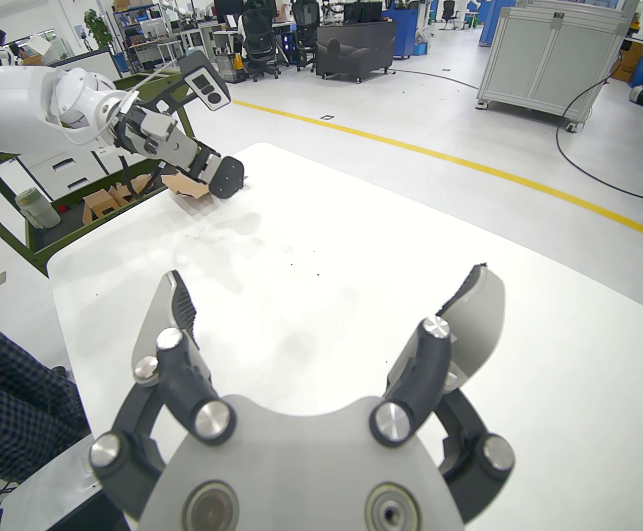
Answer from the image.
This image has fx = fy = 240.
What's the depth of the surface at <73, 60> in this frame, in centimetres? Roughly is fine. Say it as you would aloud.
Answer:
one hundred centimetres
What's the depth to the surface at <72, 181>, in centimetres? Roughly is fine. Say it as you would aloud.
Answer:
one hundred twenty-one centimetres
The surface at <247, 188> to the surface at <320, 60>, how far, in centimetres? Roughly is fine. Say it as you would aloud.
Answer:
three hundred eighty centimetres
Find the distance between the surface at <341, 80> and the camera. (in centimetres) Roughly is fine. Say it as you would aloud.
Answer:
three hundred forty centimetres
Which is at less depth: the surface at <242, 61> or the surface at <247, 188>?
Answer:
the surface at <247, 188>
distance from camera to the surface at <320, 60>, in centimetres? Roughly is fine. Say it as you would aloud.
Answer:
three hundred twenty-seven centimetres
